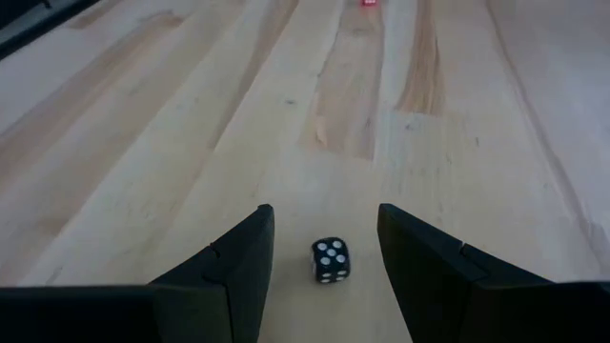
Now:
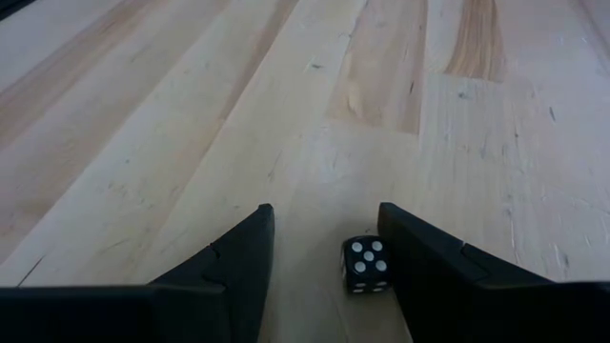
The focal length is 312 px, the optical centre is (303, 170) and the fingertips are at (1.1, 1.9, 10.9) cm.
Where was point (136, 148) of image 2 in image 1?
[138, 172]
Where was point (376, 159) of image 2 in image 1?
[338, 180]
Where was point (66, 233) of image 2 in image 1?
[82, 244]
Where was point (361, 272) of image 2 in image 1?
[327, 265]
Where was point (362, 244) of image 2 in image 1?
[326, 244]
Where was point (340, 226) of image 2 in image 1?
[309, 232]
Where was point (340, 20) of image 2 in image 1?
[311, 62]
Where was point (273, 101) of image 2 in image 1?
[253, 132]
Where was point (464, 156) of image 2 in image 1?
[408, 177]
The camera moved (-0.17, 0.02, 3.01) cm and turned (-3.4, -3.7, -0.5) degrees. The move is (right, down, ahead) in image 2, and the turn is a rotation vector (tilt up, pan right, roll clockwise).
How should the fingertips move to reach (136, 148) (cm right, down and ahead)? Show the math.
Match in image 1: (138, 172)
Lens distortion: small
Without the rotation = (138, 172) rotated by (3.4, 3.7, 0.5) degrees = (163, 152)
Disparity in x = 163 - 136 = 27 px
Pixels from centre = 163 - 303 = -140 px
Depth = (focal length * move right - pixels from centre * move ahead) / disparity = (312 * (-0.17) - (-140) * 3.01) / 27 = (-53.04 - (-421.4)) / 27 = 368.36 / 27 = 13.6 cm
Right of the camera = (x - centre x) * depth / focal length = (136 - 303) * 13.6 / 312 = -7.3 cm
Down from the camera = (y - centre y) * depth / focal length = (148 - 170) * 13.6 / 312 = -1.0 cm
Offset = (right, down, depth) - fingertips = (-7.3, -1.0, 13.6) - (1.1, 1.9, 10.9) = (-8.4, -2.9, 2.7) cm
Is that point where the fingertips would close? no
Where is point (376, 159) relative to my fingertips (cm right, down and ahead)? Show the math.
Match in image 1: (338, 180)
Lens distortion: small
Without the rotation = (338, 180) rotated by (3.4, 3.7, 0.5) degrees = (359, 162)
Disparity in x = 359 - 376 = -17 px
Pixels from centre = 359 - 303 = 56 px
Depth = (focal length * move right - pixels from centre * move ahead) / disparity = (312 * (-0.17) - 56 * 3.01) / (-17) = (-53.04 - 168.56) / (-17) = -221.6 / (-17) = 13.0 cm
Right of the camera = (x - centre x) * depth / focal length = (376 - 303) * 13.0 / 312 = 3.0 cm
Down from the camera = (y - centre y) * depth / focal length = (159 - 170) * 13.0 / 312 = -0.5 cm
Offset = (right, down, depth) - fingertips = (3.0, -0.5, 13.0) - (1.1, 1.9, 10.9) = (1.9, -2.4, 2.1) cm
Is that point where the fingertips would close? no
